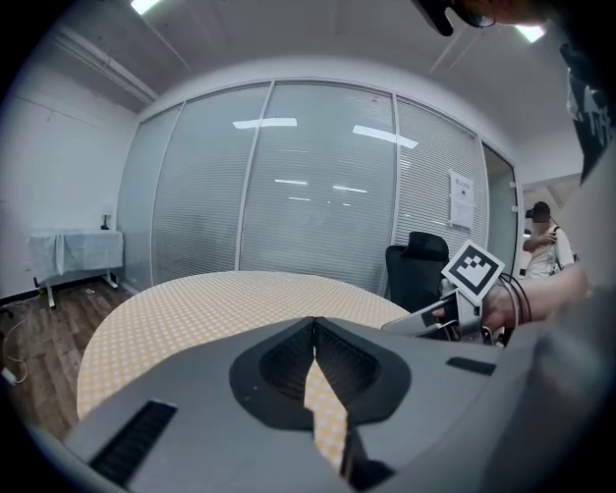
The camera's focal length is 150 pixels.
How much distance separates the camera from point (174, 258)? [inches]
42.1 in.
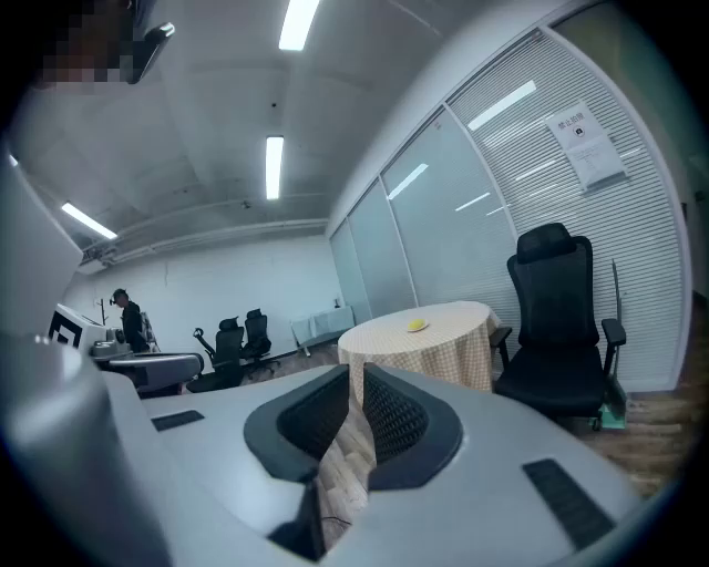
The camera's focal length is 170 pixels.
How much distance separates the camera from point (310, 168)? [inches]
112.7 in.
